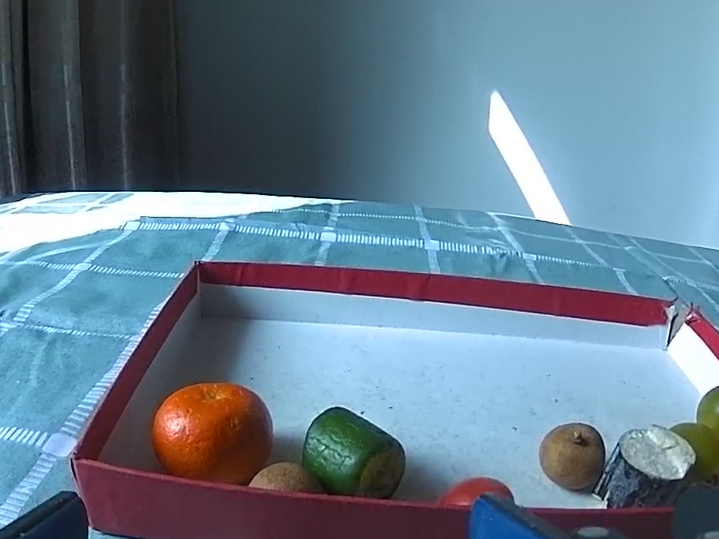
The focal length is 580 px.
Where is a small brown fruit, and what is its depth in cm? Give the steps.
Pixel: (286, 479)
Opposite edges: (256, 473), (315, 480)
Apparent size = √((315 - 256)² + (480 - 473)²) = 59 px
Physical size ≈ 2.0 cm
Depth = focal length × physical size / apparent size = 580 × 2.0 / 59 = 19.7 cm
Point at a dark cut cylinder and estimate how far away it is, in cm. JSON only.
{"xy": [642, 467], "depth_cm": 18.2}
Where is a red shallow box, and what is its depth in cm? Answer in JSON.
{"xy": [281, 526], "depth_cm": 17.6}
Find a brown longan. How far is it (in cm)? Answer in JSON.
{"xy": [571, 457], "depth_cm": 20.6}
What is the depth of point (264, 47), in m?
1.125
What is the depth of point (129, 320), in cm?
34.4
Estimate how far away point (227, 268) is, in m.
0.335
